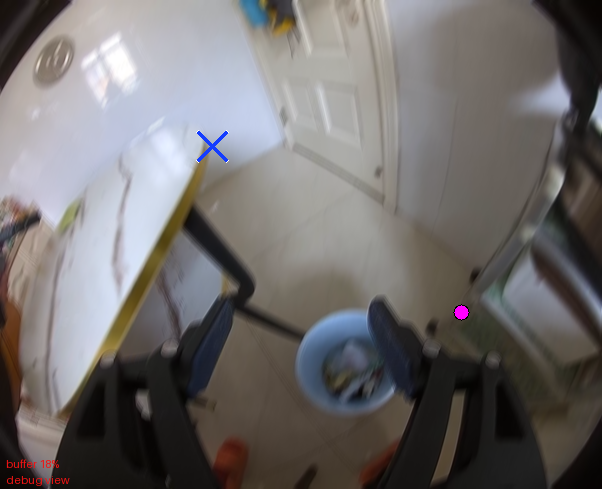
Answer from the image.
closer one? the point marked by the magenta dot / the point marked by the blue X The point marked by the magenta dot.
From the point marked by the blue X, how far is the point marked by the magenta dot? Around 1438 mm.
